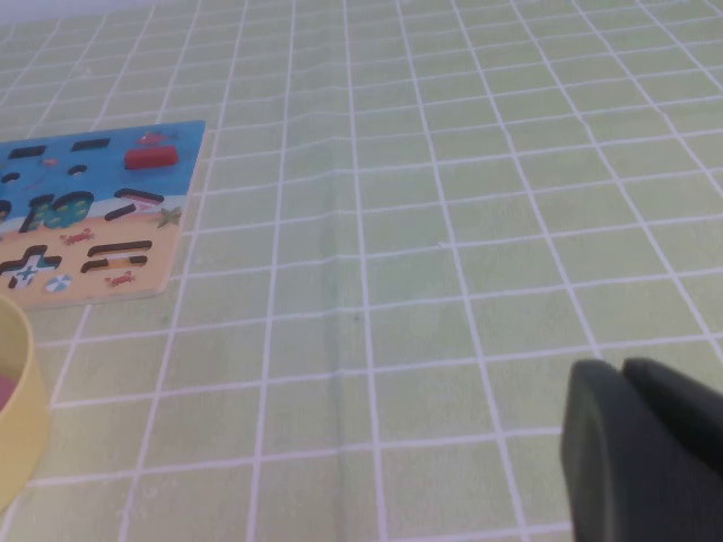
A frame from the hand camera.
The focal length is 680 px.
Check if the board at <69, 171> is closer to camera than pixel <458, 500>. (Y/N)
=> N
